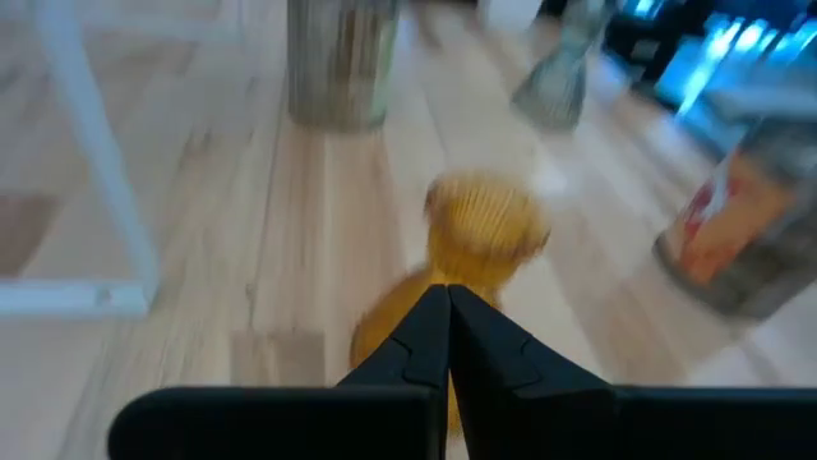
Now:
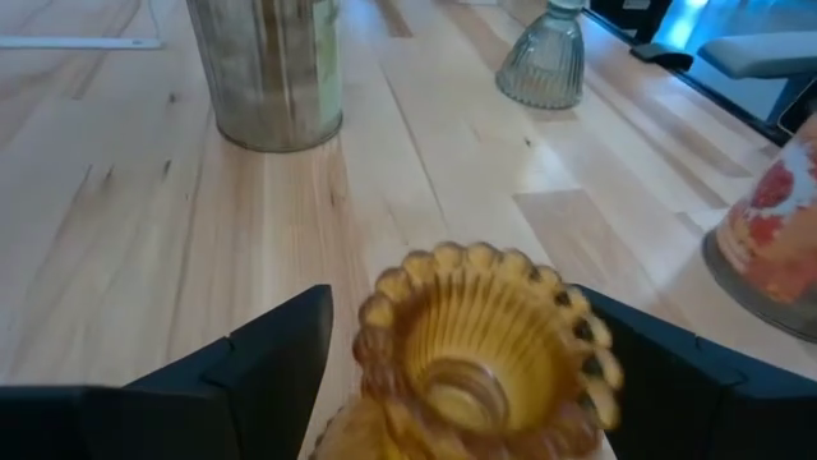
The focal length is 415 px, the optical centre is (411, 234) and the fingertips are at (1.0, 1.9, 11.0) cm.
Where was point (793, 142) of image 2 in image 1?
[720, 166]
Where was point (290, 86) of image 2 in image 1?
[354, 83]
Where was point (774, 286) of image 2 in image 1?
[695, 270]
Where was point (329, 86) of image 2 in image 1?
[381, 88]
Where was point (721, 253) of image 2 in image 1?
[666, 248]
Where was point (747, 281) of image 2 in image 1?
[679, 269]
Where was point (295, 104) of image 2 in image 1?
[355, 97]
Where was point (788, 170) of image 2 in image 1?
[713, 184]
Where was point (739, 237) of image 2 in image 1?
[678, 235]
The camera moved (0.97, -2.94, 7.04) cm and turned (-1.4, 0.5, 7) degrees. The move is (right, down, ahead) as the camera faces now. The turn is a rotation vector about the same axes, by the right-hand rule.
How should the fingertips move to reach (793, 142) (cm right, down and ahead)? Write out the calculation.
Same point in image 1: (720, 166)
Lens distortion: small
Without the rotation = (720, 166) rotated by (1.4, -0.5, -7) degrees = (705, 119)
Parallax in x = 705 − 793 = -88 px
Pixels from centre = 705 − 411 = 294 px
Depth = (focal length × move right − pixels from centre × move ahead) ÷ parallax = (415 × 0.97 − 294 × 7.04) ÷ (-88) = (402.55 − 2069.76) ÷ (-88) = -1667.21 ÷ (-88) = 18.9 cm
Right of the camera ≈ 17.6 cm
Down from the camera ≈ -4.3 cm
From the fingertips = (right, down, depth) − fingertips = (17.6, -4.3, 18.9) − (1.0, 1.9, 11.0) = (16.6, -6.2, 7.9) cm
If I closed now, would that point be between the fingertips? no
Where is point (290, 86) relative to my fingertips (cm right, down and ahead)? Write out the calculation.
Same point in image 1: (354, 83)
Lens distortion: small
Without the rotation = (354, 83) rotated by (1.4, -0.5, -7) degrees = (331, 80)
Parallax in x = 331 − 290 = 41 px
Pixels from centre = 331 − 411 = -80 px
Depth = (focal length × move right − pixels from centre × move ahead) ÷ parallax = (415 × 0.97 − (-80) × 7.04) ÷ 41 = (402.55 − (-563.2)) ÷ 41 = 965.75 ÷ 41 = 23.6 cm
Right of the camera = (x − centre x) × depth ÷ focal length = (290 − 411) × 23.6 ÷ 415 = -6.9 cm
Down from the camera = (y − centre y) × depth ÷ focal length = (86 − 234) × 23.6 ÷ 415 = -8.4 cm
From the fingertips = (right, down, depth) − fingertips = (-6.9, -8.4, 23.6) − (1.0, 1.9, 11.0) = (-7.9, -10.3, 12.6) cm
If I closed now, would that point be between the fingertips? no
